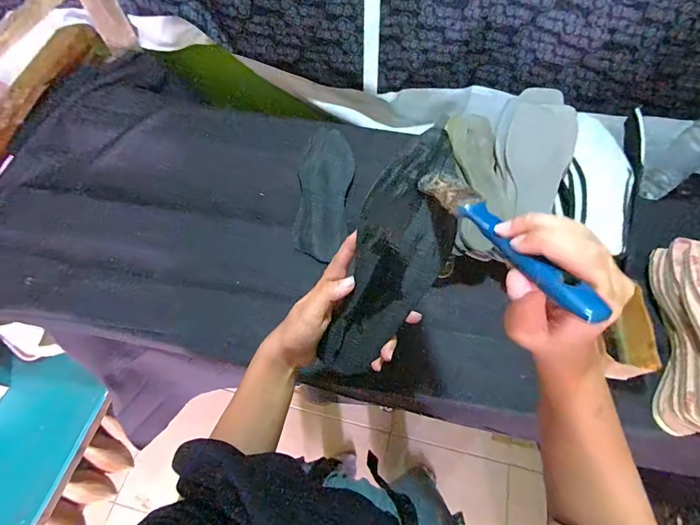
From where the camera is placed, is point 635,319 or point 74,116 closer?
point 635,319

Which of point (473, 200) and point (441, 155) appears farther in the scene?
point (441, 155)

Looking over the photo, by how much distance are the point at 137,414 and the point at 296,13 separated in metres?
0.927

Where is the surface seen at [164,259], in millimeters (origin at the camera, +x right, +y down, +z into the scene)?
(-395, -5, 800)

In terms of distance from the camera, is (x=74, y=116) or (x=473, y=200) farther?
(x=74, y=116)

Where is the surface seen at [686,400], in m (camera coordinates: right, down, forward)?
(0.422, 0.173, 0.470)

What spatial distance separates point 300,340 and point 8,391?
2.620 ft

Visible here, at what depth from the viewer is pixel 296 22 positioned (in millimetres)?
717

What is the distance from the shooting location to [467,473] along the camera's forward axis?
1210 millimetres

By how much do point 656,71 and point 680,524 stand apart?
0.845 metres

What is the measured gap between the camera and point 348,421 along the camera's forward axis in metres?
1.308

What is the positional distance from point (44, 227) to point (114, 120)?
23.5 cm

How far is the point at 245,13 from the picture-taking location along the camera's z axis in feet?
2.363

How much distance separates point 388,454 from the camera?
1291 millimetres

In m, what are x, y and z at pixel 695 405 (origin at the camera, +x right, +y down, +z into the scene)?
(0.423, 0.176, 0.459)

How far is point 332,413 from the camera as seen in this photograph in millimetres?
1304

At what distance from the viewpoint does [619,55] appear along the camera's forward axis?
2.300 ft

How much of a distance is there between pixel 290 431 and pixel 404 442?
0.395 m

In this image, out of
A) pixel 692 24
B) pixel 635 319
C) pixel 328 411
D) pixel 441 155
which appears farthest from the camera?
pixel 328 411

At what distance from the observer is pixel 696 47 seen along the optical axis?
2.222 feet

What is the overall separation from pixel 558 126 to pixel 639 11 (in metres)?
0.282

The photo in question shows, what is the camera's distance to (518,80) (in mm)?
801

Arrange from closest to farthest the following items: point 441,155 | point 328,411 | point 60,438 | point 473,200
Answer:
point 473,200
point 441,155
point 60,438
point 328,411
